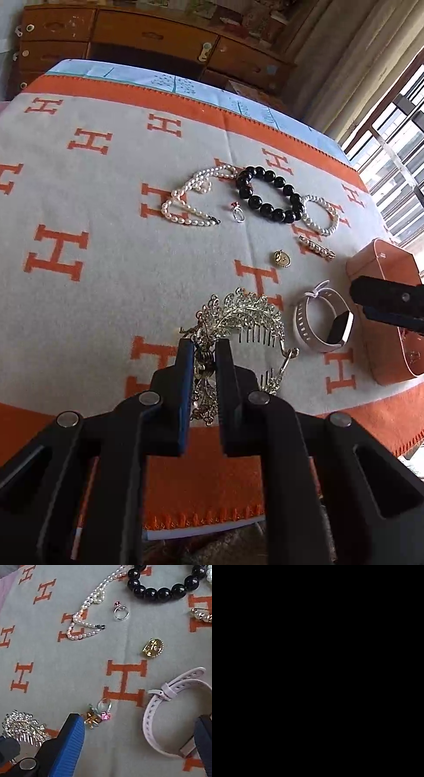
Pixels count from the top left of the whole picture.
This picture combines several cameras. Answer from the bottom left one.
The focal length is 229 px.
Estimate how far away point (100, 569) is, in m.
0.30
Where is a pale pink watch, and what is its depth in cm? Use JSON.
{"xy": [176, 709], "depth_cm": 19.0}
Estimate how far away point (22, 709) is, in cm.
27.6
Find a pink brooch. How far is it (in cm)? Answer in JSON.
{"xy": [99, 715], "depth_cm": 21.5}
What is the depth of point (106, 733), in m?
0.21
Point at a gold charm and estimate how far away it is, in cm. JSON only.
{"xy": [151, 647], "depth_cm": 21.7}
